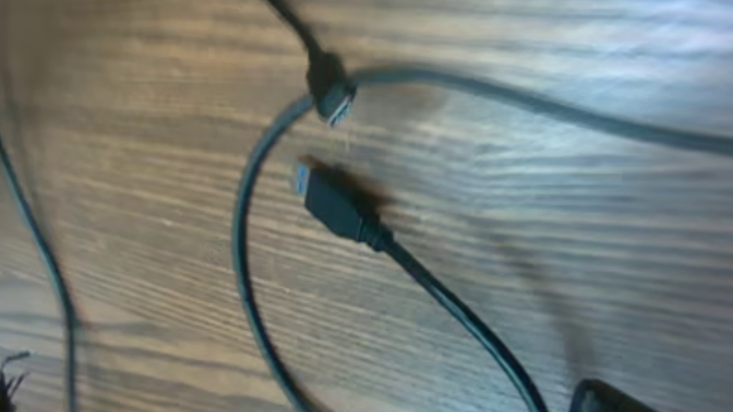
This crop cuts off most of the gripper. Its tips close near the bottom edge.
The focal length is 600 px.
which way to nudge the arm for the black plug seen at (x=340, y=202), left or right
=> Right
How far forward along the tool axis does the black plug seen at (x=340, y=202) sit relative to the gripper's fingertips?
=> Roughly 10.7 centimeters
